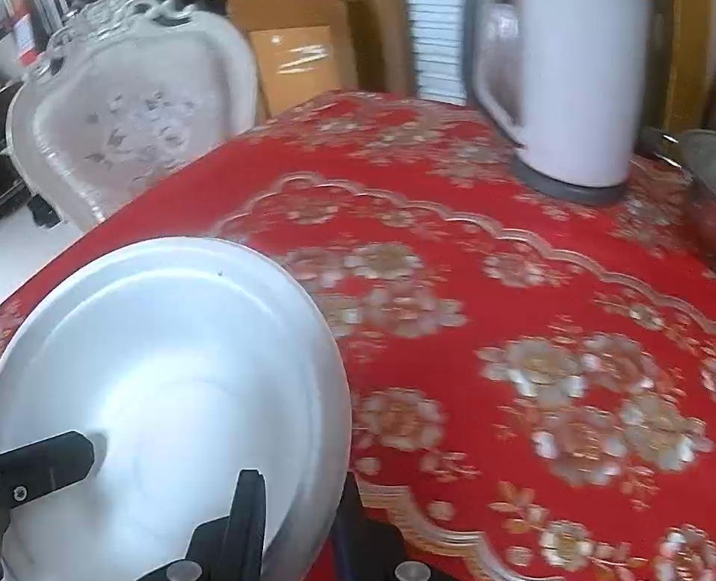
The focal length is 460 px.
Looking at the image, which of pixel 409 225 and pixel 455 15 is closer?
pixel 409 225

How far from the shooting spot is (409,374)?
0.951ft

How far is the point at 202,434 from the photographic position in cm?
15.3

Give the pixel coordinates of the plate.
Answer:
[179,382]

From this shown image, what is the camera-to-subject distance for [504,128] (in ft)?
1.40

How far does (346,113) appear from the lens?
25.71 inches

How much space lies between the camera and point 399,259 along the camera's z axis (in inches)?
14.88

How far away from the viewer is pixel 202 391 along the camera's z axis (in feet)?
0.52

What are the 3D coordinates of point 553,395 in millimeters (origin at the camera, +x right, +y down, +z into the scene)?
(125, 61, 268)

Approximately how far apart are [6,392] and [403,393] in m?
0.22

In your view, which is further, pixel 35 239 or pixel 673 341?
pixel 35 239

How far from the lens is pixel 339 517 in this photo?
9.3 cm

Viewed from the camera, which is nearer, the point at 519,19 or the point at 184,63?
the point at 519,19

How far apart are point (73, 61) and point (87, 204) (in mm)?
290

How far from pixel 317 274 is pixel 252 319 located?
0.23m

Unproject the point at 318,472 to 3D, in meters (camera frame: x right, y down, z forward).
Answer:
(-0.009, 0.043, 0.103)

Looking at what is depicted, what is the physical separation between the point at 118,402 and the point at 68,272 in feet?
1.18

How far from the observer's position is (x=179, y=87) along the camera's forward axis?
76.0 cm
